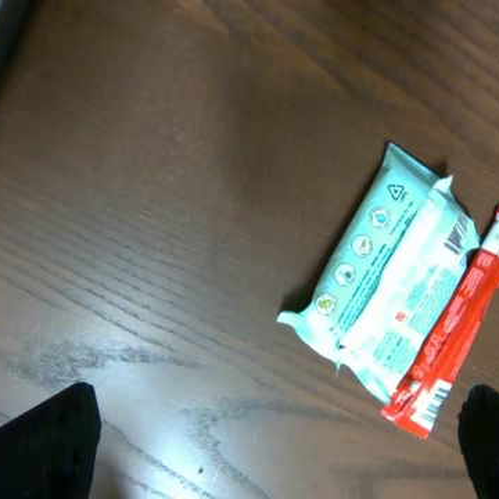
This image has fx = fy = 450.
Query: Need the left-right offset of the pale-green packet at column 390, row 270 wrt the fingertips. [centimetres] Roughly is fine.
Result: right 6 centimetres
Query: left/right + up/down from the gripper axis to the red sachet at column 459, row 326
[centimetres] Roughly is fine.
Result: right 11 centimetres and down 9 centimetres
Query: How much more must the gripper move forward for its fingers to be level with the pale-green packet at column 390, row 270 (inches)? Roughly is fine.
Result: around 6 inches
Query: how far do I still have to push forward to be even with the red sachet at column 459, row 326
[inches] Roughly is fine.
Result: around 6 inches
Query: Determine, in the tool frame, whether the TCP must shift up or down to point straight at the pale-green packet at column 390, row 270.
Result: down
